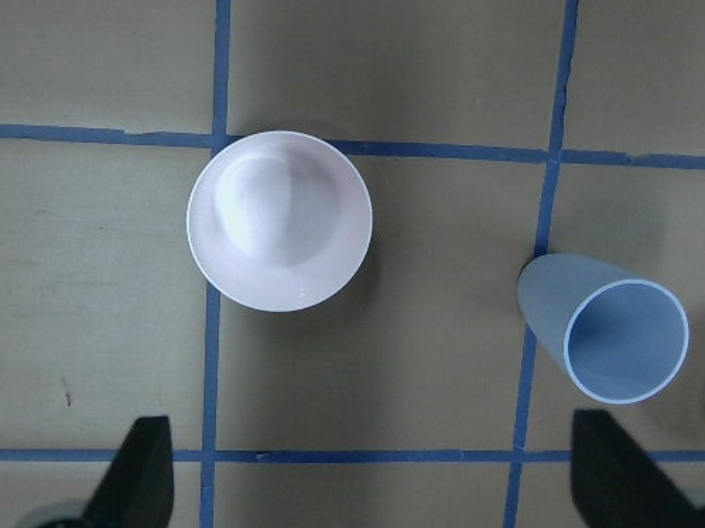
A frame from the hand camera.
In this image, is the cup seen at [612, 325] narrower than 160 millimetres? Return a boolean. True
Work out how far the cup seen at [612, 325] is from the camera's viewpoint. 458 millimetres
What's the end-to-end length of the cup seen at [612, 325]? 113 millimetres
